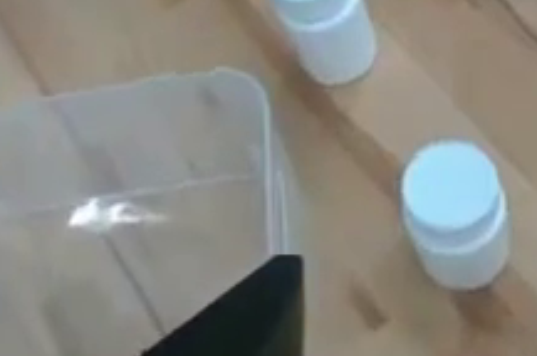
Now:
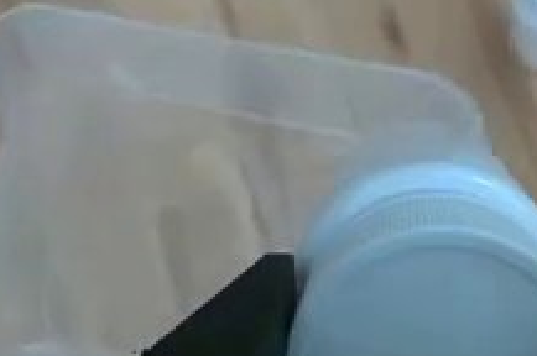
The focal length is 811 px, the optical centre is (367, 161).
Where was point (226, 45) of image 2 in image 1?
[73, 150]
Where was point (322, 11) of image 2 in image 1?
[148, 98]
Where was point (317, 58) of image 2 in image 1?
[152, 134]
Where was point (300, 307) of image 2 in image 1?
on the gripper
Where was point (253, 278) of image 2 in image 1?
on the gripper
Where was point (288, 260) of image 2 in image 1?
on the gripper
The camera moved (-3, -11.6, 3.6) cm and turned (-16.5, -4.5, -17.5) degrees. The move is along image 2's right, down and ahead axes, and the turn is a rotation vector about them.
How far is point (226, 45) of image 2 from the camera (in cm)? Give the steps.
In image 1: (73, 150)
Lens distortion: small
Corrected for the turn = (73, 150) rotated by (16.5, 4.5, 17.5) degrees = (181, -168)
Disparity in y = -168 - 45 = -213 px
Pixels from centre = -168 - 161 = -329 px
Depth = (focal length * move down - pixels from centre * move ahead) / disparity = (811 * (-11.6) - (-329) * 3.6) / (-213) = (-9407.6 - (-1184.4)) / (-213) = -8223.2 / (-213) = 38.6 cm
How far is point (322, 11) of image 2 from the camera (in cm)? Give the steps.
In image 1: (148, 98)
Lens distortion: small
Corrected for the turn = (148, 98) rotated by (16.5, 4.5, 17.5) degrees = (268, -202)
Disparity in y = -202 - 11 = -213 px
Pixels from centre = -202 - 161 = -363 px
Depth = (focal length * move down - pixels from centre * move ahead) / disparity = (811 * (-11.6) - (-363) * 3.6) / (-213) = (-9407.6 - (-1306.8)) / (-213) = -8100.8 / (-213) = 38.0 cm
